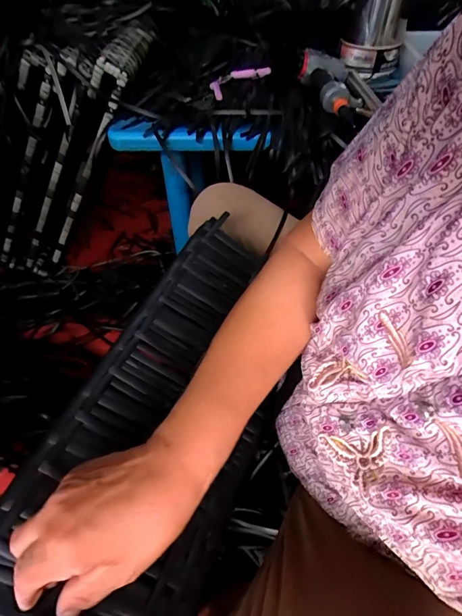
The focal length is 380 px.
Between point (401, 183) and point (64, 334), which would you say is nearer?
point (401, 183)

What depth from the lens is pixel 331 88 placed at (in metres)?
0.738

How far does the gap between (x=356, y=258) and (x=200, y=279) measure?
24.1 cm

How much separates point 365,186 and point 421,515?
0.701 feet

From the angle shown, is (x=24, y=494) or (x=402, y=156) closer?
(x=402, y=156)

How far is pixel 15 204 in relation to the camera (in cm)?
103.2

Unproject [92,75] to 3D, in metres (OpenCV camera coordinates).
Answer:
(-0.267, -0.446, 0.728)

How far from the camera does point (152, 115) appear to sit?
30.81 inches

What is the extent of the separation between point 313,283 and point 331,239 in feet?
0.134

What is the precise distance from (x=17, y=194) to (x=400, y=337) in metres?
1.075

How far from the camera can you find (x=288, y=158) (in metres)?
0.731

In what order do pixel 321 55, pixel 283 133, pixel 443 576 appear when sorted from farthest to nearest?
pixel 321 55, pixel 283 133, pixel 443 576

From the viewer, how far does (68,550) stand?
22.0 cm

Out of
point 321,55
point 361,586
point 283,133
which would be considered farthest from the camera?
point 321,55

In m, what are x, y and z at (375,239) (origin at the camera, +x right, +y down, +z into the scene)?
(0.095, -0.045, 0.250)

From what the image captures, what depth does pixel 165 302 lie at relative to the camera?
43.2cm

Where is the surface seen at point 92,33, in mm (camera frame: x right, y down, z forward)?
(-281, -555, 765)

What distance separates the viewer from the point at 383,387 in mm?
251

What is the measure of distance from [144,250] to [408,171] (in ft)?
3.703

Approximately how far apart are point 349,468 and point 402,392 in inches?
2.97

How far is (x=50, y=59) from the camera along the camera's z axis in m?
0.747

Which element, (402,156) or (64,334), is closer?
(402,156)

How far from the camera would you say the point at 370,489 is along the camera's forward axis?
0.839ft
